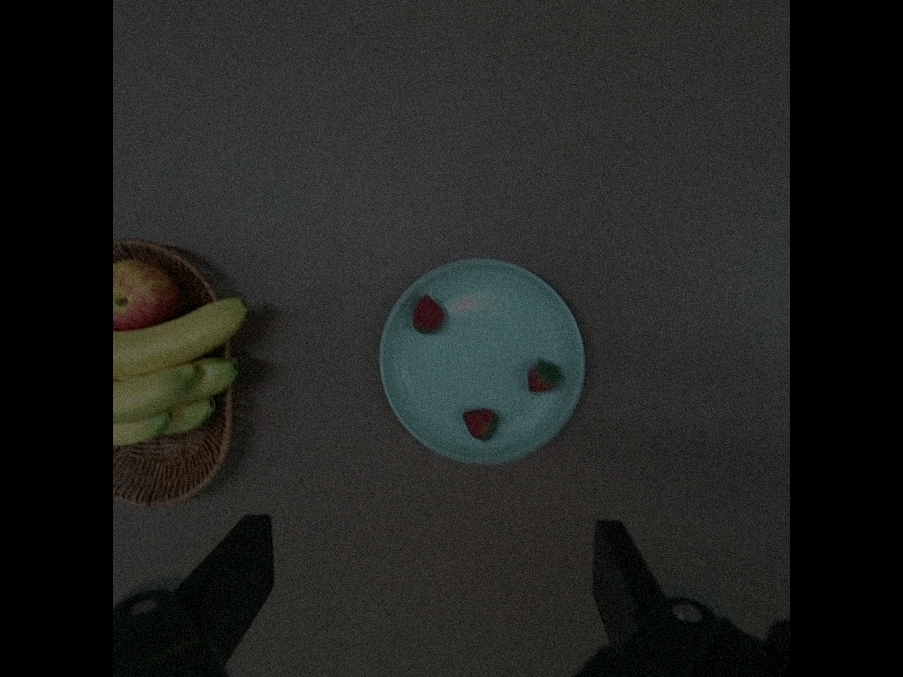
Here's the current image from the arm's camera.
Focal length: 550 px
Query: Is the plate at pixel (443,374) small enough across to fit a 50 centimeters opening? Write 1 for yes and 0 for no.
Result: 1
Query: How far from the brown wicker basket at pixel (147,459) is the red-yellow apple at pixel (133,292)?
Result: 19.9 centimeters
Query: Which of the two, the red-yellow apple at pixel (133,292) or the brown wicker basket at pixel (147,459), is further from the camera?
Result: the brown wicker basket
